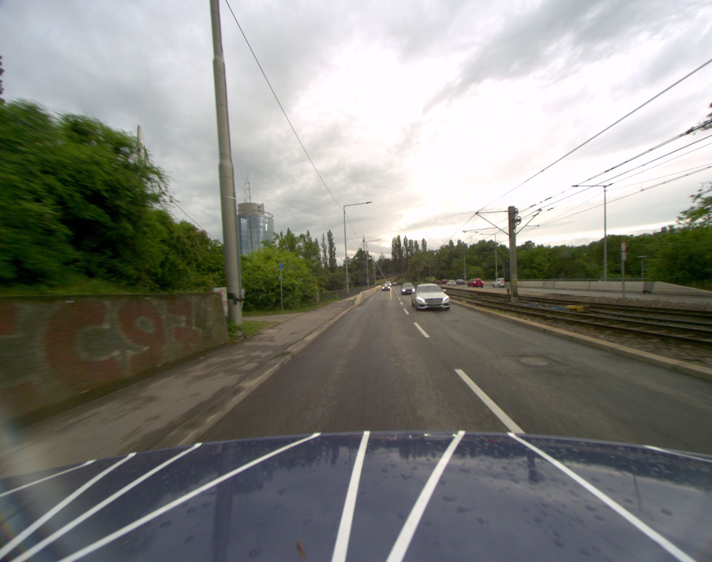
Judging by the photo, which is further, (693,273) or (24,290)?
(693,273)

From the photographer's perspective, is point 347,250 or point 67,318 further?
point 347,250

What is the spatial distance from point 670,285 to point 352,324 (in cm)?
2436

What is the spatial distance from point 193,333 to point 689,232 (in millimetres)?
35782

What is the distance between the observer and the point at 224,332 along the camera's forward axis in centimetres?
731

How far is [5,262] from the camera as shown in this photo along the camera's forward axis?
13.5ft

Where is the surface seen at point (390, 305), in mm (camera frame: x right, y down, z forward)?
(2456, 1778, 19752)

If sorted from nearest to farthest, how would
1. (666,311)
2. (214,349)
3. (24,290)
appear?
(24,290)
(214,349)
(666,311)

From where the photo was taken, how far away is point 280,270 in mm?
16114

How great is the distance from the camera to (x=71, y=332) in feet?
12.5

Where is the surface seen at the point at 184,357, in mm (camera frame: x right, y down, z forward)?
(-3464, 1564, 5777)

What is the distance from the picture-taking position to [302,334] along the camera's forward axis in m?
9.44

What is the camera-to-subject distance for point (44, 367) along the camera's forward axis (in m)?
3.46

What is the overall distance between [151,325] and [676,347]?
10923mm

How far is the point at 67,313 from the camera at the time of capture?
3839 mm

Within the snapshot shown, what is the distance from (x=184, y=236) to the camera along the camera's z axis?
10294 millimetres

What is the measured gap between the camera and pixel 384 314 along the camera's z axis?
14.7 meters

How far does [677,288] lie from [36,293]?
31.5 metres

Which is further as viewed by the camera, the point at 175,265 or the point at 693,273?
the point at 693,273

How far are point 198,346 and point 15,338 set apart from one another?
3118 millimetres

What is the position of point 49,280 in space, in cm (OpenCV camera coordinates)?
(-507, 1, 488)

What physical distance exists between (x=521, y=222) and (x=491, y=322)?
1075cm

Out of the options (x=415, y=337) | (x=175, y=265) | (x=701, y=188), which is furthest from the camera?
(x=701, y=188)
